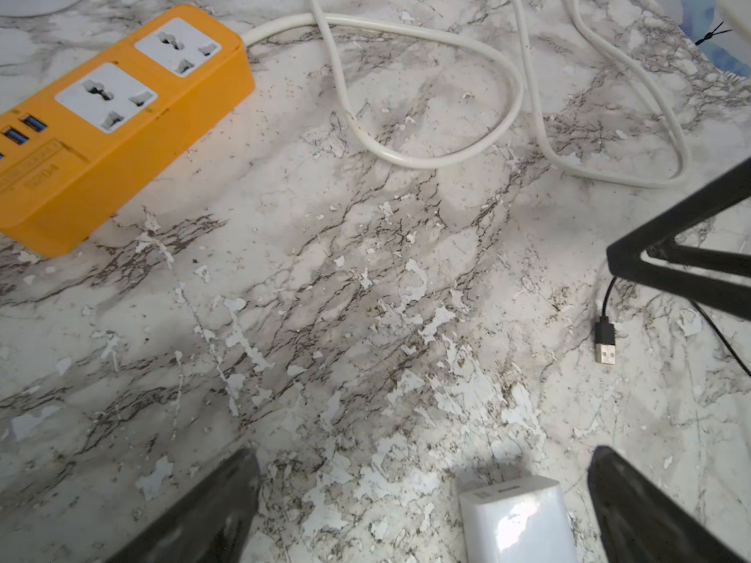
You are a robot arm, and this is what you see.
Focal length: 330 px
How far is the orange power strip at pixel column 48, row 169 beyond where the jaws currently end, along the gripper axis (inches)? No need to be exact. Leave out the unit.
4

Q: fingertip offset to the white charger cube at pixel column 514, row 514 in gripper frame (inches)? No need to be exact. Leave out the unit. Use signs: + is right and up and forward.
[2, -3, 1]

The orange power strip left of the gripper?
Yes

